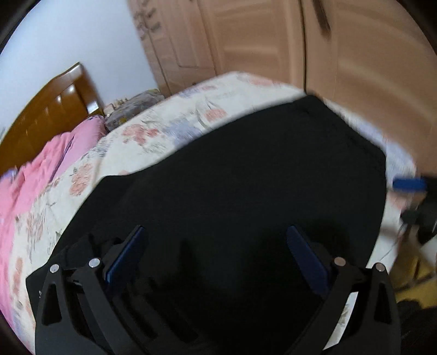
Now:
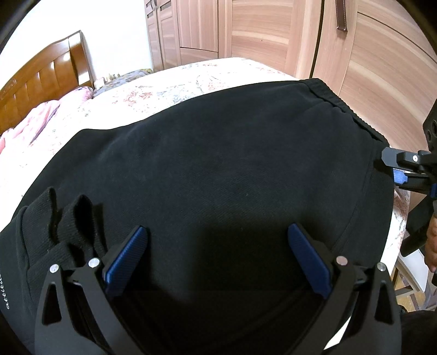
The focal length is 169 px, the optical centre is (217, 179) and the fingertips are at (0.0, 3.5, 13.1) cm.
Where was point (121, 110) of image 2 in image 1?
[133, 149]
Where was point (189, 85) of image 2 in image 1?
[191, 117]
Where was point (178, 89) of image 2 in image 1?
[181, 123]
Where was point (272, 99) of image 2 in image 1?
[269, 127]
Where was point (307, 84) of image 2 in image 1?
[300, 105]
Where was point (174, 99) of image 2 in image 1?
[178, 135]
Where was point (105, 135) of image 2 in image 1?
[125, 180]
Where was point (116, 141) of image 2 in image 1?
[135, 186]
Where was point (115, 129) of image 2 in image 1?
[133, 175]
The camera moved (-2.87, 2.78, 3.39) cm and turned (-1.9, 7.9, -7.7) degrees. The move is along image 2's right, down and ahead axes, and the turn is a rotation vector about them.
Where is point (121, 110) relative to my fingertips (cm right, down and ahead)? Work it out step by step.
Same point in image 1: (133, 149)
Lens distortion: too large to triangulate
Depth ~ 23.6 cm
Right of the camera ~ -16.4 cm
Down from the camera ~ -11.9 cm
Offset = (right, down, depth) - fingertips = (-16.4, -11.9, 23.6) - (0.0, 3.5, 13.1) = (-16.4, -15.4, 10.5) cm
Would the fingertips close on that exact spot? no
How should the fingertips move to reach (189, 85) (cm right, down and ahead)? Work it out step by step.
Same point in image 1: (191, 117)
Lens distortion: too large to triangulate
Depth ~ 27.9 cm
Right of the camera ~ -5.3 cm
Down from the camera ~ -17.8 cm
Offset = (right, down, depth) - fingertips = (-5.3, -17.8, 27.9) - (0.0, 3.5, 13.1) = (-5.3, -21.3, 14.8) cm
Would the fingertips close on that exact spot? no
